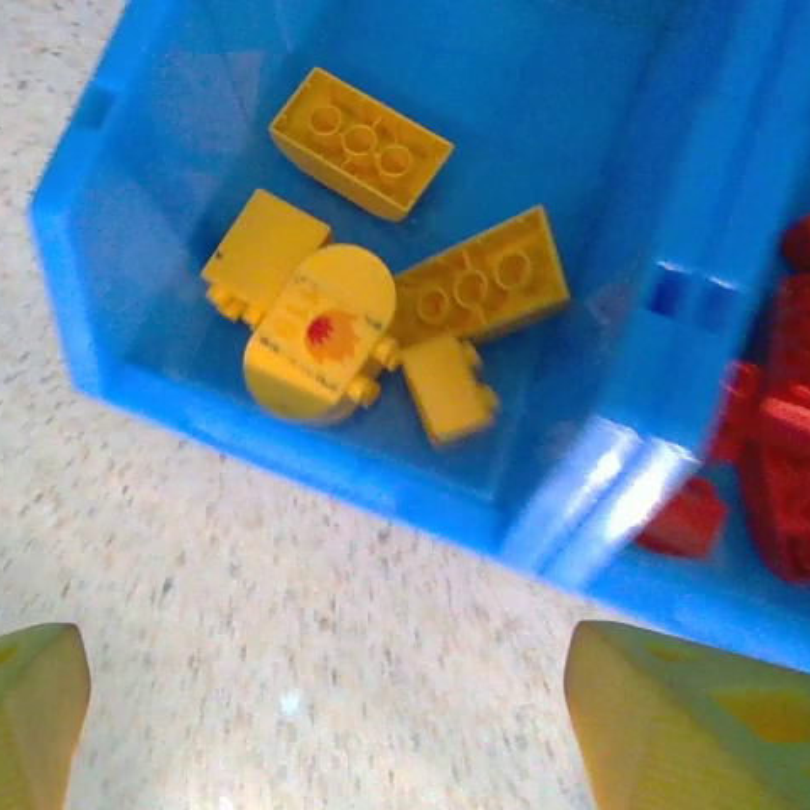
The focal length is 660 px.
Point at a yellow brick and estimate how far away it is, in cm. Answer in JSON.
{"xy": [341, 135], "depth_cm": 24.9}
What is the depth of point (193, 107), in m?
0.200
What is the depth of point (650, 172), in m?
0.173
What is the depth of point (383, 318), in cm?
22.4
